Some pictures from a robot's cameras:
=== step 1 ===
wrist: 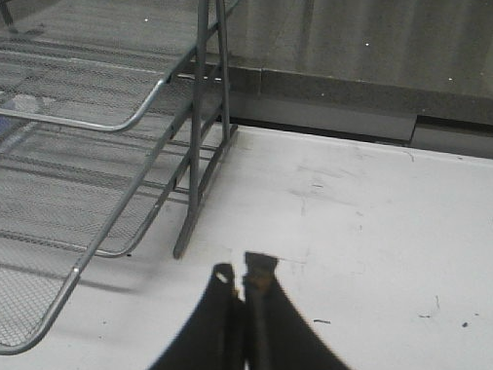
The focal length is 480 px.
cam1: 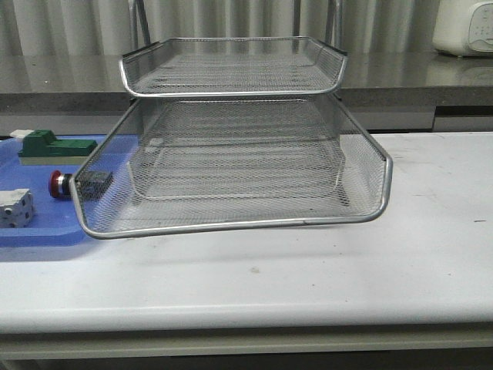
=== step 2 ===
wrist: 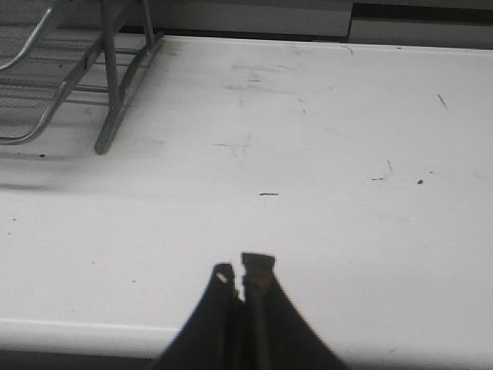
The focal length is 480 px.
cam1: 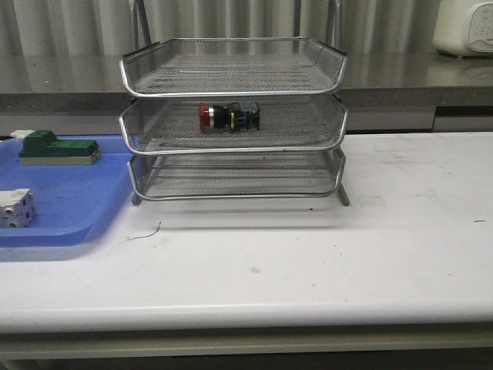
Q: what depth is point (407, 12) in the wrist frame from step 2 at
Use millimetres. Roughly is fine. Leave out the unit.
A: 636
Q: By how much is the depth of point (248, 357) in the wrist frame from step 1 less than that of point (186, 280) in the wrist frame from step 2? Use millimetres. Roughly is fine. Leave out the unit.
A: 217
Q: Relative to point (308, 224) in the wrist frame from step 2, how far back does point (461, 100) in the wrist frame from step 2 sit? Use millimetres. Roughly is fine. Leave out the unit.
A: 176
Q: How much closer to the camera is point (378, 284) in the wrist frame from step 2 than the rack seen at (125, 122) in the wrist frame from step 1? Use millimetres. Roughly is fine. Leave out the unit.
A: 62
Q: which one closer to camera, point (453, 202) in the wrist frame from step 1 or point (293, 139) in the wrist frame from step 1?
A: point (453, 202) in the wrist frame from step 1
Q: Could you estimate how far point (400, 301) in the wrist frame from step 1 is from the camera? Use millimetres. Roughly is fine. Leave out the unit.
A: 464
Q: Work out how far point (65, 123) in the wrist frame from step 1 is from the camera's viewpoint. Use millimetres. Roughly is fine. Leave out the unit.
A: 386
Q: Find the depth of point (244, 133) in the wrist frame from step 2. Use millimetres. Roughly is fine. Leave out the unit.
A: 462
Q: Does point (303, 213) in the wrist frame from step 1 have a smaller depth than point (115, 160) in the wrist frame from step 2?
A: No.
